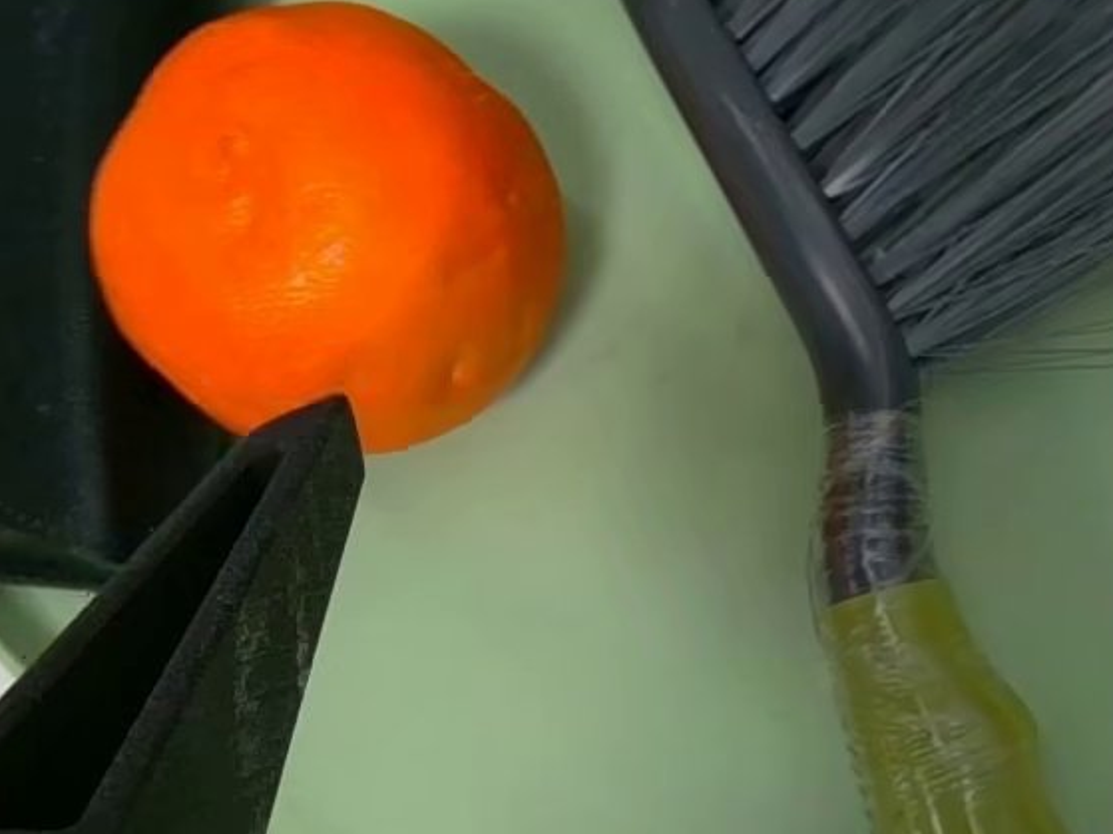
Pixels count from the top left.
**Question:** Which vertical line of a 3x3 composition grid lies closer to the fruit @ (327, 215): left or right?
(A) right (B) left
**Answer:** B

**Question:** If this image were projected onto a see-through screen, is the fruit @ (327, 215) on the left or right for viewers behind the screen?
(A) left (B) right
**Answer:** B

